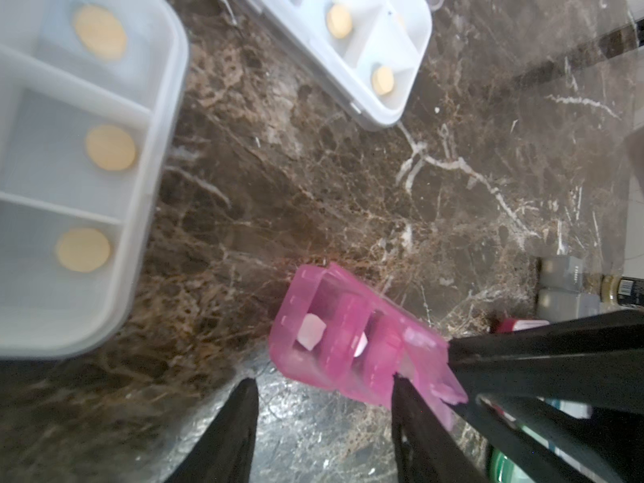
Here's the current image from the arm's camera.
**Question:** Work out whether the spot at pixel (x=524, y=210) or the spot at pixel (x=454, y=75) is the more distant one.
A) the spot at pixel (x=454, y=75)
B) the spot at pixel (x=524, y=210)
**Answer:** B

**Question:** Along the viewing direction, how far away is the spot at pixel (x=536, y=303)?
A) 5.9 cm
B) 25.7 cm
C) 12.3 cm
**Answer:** B

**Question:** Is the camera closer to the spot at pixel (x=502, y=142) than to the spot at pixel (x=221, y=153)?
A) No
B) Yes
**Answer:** A

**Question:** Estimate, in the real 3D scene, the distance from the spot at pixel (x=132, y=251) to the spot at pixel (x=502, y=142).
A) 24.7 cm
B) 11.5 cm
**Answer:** A

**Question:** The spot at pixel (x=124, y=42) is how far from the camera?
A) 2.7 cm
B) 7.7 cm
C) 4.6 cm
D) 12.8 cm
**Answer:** B

